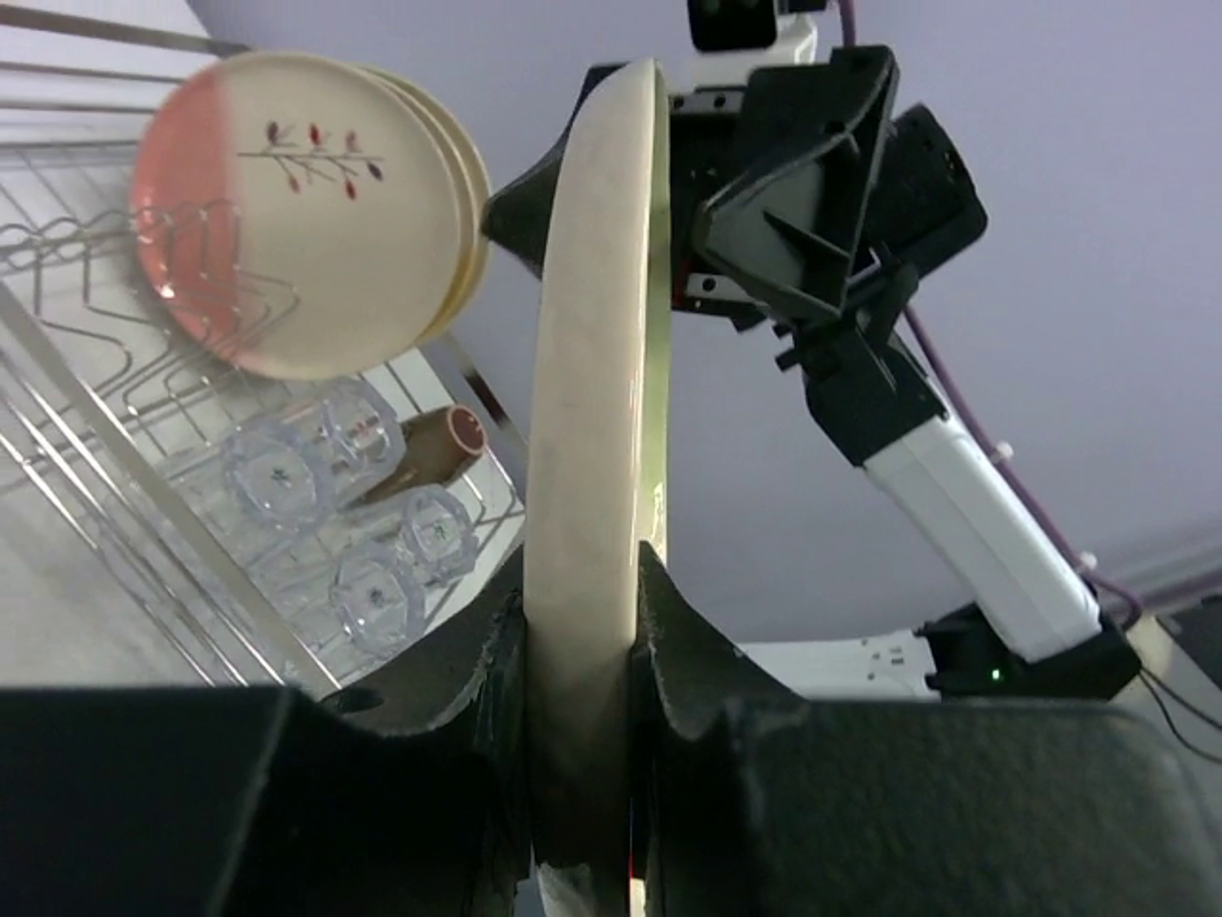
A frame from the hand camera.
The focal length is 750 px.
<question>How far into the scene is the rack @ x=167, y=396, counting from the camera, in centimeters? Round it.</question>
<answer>About 48 cm</answer>
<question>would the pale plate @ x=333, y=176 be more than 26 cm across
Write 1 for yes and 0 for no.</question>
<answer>0</answer>
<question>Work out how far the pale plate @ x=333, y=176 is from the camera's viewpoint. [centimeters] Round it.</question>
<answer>About 46 cm</answer>
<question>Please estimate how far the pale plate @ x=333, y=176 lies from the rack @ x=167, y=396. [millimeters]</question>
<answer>About 178 mm</answer>
